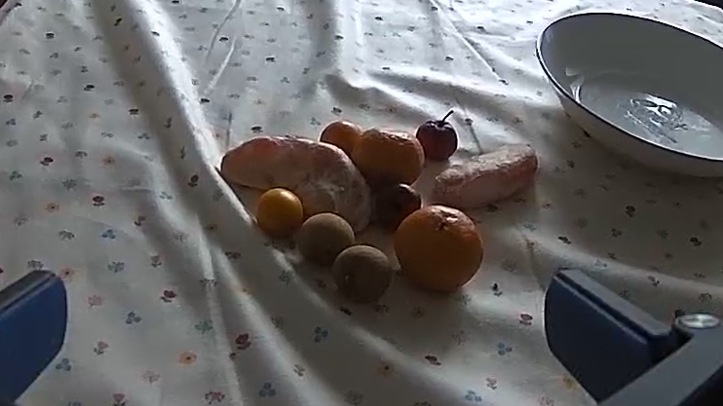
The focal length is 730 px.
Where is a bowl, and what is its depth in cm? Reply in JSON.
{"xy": [665, 98], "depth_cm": 51.5}
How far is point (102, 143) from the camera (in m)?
0.416
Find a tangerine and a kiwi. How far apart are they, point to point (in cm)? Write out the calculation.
Tangerine: at (438, 247), depth ≈ 33.3 cm
Kiwi: at (362, 274), depth ≈ 32.7 cm
Difference across the image ≈ 3.8 cm
Depth difference = 33.3 - 32.7 = 0.6 cm
Total distance = √(difference across the image² + depth difference²) = √(3.8² + 0.6²) = 3.8 cm
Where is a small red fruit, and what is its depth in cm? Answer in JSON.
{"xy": [438, 137], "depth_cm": 43.1}
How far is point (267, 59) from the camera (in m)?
0.523
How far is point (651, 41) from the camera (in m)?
0.547
